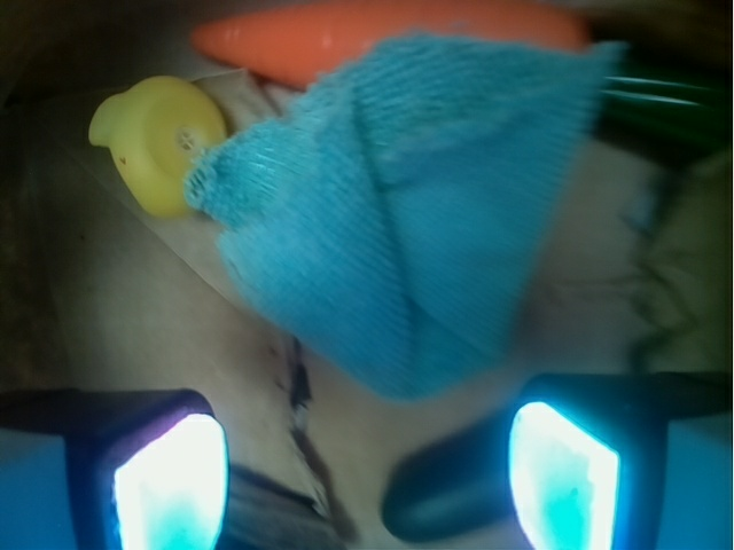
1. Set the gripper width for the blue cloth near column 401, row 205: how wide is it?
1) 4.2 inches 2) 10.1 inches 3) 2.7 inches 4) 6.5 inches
3
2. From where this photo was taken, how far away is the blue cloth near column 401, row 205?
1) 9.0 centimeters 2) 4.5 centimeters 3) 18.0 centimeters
1
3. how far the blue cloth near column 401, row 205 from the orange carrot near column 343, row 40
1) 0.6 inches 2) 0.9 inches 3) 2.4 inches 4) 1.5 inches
4
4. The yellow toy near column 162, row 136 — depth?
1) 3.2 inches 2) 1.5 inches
1
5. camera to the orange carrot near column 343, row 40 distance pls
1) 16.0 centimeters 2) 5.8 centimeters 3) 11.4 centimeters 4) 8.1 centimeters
4
